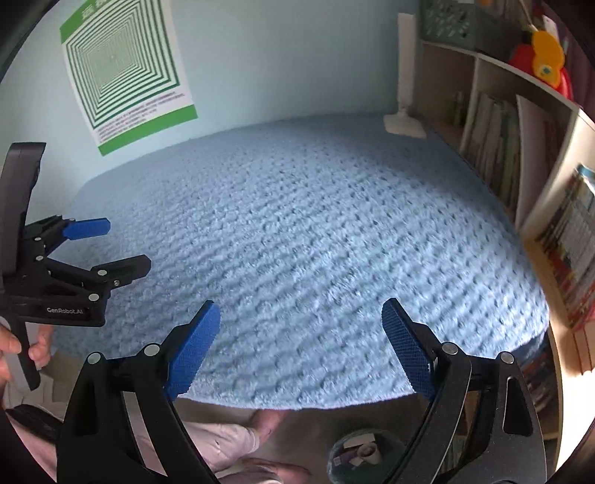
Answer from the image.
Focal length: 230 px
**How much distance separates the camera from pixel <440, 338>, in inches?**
It's 8.2 in away.

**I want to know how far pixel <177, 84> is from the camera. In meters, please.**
0.495 m, roughly.

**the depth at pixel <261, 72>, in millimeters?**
Approximately 510 mm.

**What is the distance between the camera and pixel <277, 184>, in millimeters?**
Maybe 410 mm.

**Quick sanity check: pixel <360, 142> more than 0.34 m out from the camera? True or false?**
True

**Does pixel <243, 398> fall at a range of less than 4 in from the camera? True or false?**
False

